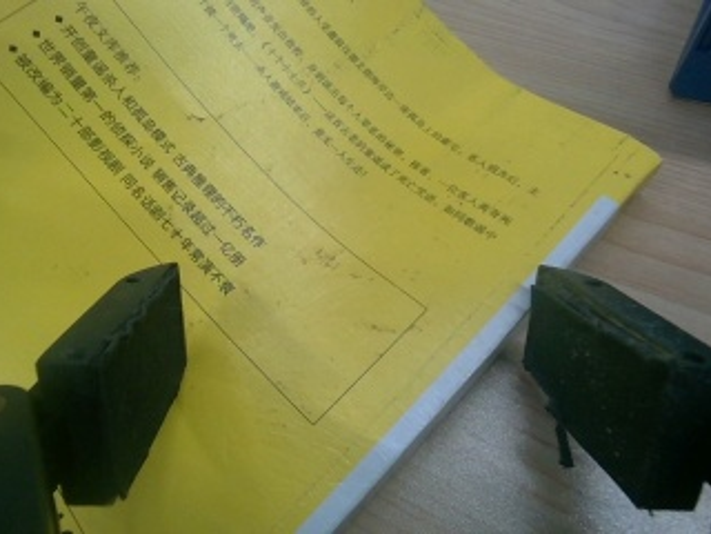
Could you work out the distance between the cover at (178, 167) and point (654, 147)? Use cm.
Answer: approximately 13.0 centimetres
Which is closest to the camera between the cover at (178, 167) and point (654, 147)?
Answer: the cover at (178, 167)
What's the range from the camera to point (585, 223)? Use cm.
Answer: approximately 11.3 centimetres
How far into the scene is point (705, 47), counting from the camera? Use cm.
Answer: approximately 13.9 centimetres
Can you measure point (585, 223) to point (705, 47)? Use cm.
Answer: approximately 7.1 centimetres
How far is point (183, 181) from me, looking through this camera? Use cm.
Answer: approximately 11.9 centimetres
